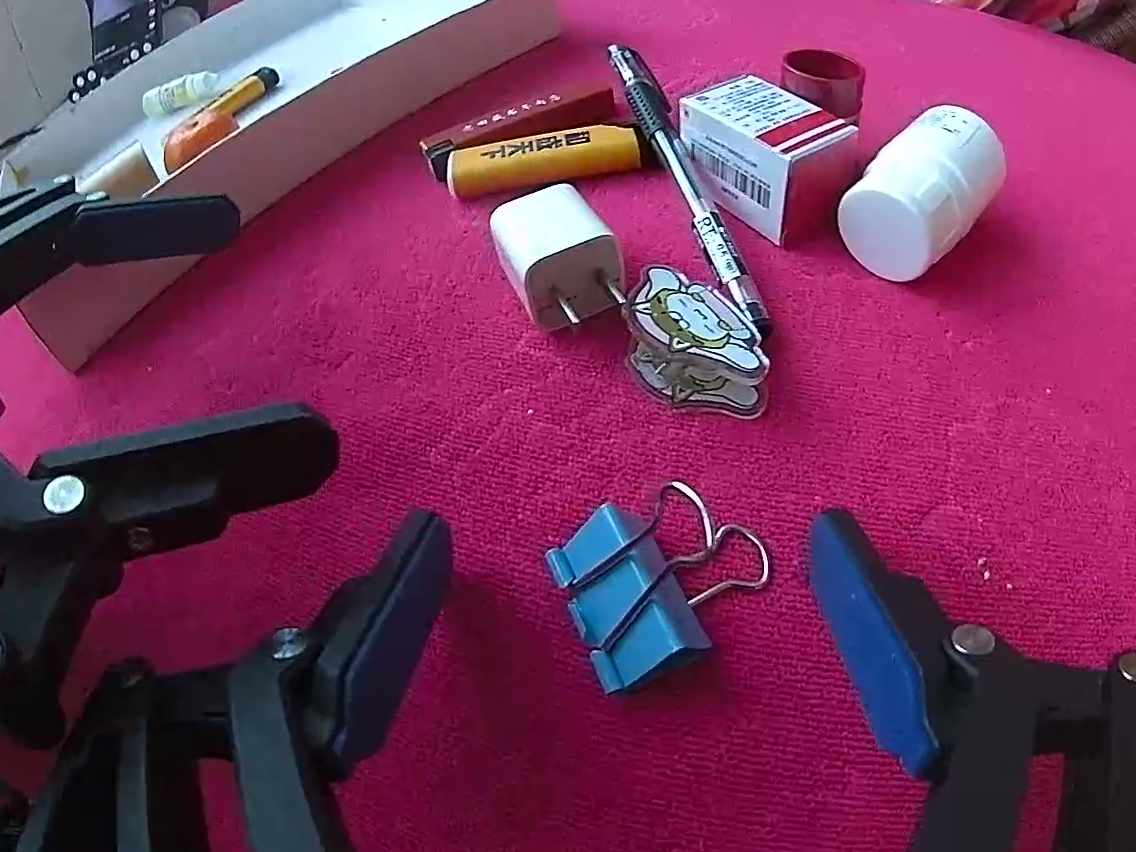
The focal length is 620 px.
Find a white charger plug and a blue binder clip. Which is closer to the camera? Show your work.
White charger plug: pixel (558, 254), depth ~ 14.9 cm
Blue binder clip: pixel (631, 609), depth ~ 10.3 cm
Comparison: 10.3 < 14.9
Closer: blue binder clip
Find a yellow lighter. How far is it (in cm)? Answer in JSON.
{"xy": [541, 159], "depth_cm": 20.4}
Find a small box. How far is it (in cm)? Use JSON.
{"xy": [766, 149], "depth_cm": 16.4}
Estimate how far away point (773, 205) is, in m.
0.174
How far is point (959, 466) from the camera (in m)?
0.130
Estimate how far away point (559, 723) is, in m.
0.101
